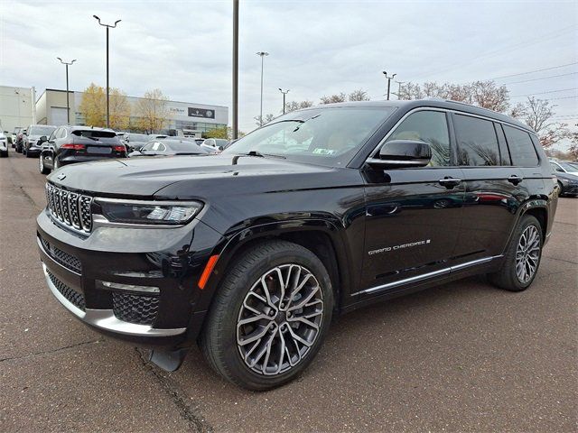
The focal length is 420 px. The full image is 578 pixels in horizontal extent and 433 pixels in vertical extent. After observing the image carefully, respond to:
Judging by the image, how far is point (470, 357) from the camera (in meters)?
2.95

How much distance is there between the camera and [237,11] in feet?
40.5

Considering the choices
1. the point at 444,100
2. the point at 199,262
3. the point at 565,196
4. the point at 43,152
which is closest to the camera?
the point at 199,262

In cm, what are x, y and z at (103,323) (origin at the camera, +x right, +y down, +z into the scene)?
(-94, 54, 214)

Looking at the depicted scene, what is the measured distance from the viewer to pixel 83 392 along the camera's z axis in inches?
92.1

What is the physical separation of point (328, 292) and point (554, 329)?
222 cm

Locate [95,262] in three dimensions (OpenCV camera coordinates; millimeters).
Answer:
(-953, 224, 2086)

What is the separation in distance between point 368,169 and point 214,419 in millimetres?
1758

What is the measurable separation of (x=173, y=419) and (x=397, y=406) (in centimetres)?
121

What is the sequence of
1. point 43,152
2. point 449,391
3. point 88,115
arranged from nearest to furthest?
point 449,391
point 43,152
point 88,115

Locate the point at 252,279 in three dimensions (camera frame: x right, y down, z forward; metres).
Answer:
(-0.19, 0.33, 2.24)

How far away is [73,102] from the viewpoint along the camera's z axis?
2672 inches

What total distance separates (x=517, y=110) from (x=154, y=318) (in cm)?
5284

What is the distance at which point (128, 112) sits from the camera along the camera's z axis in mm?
63750

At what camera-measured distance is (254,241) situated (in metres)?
2.34

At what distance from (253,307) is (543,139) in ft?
179

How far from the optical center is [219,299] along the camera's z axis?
2.17 metres

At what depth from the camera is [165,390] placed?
7.89 ft

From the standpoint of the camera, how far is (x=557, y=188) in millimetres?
4922

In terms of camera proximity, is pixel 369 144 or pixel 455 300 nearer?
pixel 369 144

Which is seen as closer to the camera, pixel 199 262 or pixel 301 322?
pixel 199 262

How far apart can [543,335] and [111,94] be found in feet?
227
